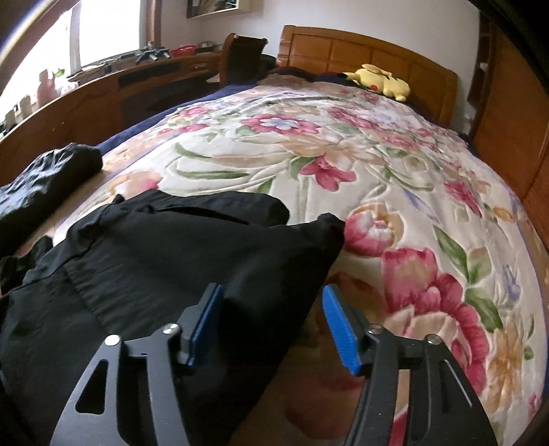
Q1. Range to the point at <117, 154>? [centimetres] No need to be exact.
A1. It's 37 centimetres away.

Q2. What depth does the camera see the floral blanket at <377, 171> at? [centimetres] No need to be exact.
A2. Estimated at 36 centimetres.

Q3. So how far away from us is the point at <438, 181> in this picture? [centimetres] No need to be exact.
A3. 37 centimetres, roughly.

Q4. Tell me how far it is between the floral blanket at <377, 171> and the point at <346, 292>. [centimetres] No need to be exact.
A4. roughly 28 centimetres

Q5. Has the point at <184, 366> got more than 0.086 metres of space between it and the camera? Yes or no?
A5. no

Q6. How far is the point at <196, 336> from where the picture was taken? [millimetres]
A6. I'd estimate 71 millimetres.

